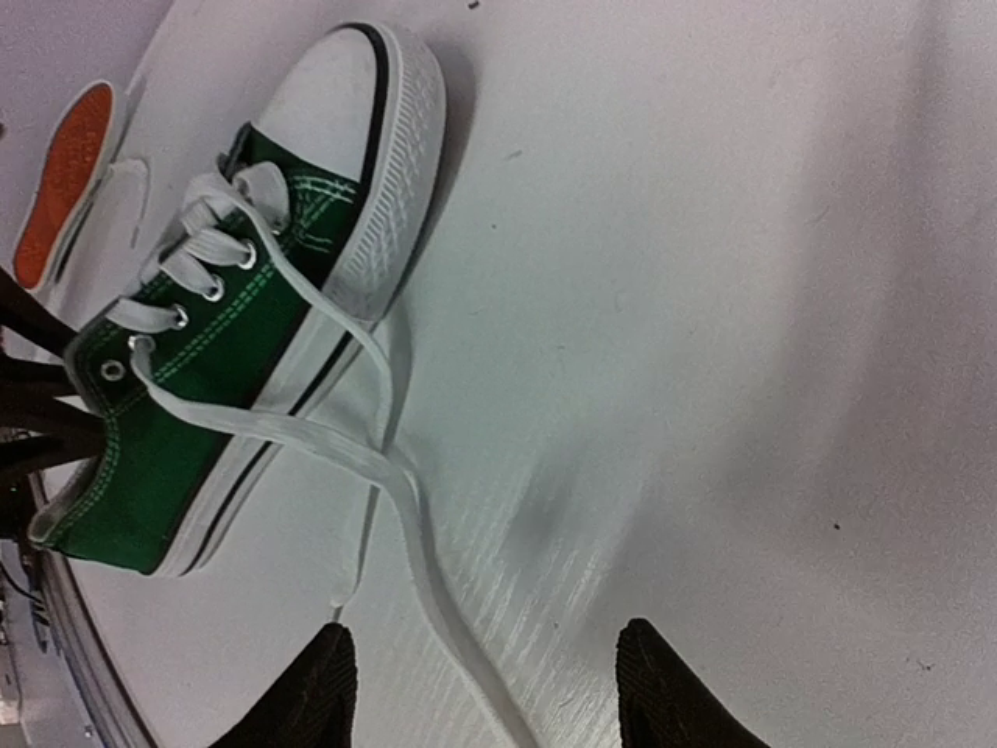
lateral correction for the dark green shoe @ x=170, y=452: left
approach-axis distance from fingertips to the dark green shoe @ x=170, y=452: 8.1 centimeters
